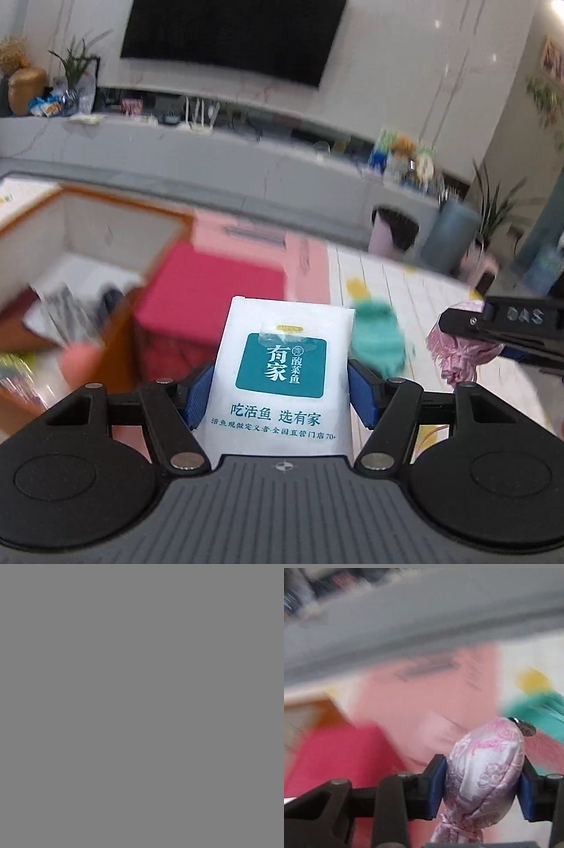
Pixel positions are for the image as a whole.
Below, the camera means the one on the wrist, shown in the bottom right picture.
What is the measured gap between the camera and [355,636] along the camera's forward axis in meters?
2.007

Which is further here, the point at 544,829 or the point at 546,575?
the point at 546,575

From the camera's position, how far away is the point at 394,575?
1.728m

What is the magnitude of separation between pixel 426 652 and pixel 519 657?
106.8 centimetres

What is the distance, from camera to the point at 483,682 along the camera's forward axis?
50.4 centimetres

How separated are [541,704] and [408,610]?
1559 millimetres

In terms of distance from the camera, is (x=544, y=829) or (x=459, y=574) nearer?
(x=544, y=829)

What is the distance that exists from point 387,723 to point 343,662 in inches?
56.40

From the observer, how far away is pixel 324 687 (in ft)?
2.319

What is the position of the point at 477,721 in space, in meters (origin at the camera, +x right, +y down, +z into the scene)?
(0.078, 0.020, 0.447)

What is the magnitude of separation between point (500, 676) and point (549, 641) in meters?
0.122

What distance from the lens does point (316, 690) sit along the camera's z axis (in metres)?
0.710

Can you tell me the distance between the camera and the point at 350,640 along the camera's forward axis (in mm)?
2029

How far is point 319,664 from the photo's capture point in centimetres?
198.5

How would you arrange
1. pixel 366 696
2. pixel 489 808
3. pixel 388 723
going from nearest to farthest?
pixel 489 808, pixel 388 723, pixel 366 696

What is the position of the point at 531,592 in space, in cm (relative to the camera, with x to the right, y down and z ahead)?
(58.6, -64.4, 153.9)

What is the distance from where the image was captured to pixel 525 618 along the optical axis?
1.441 meters
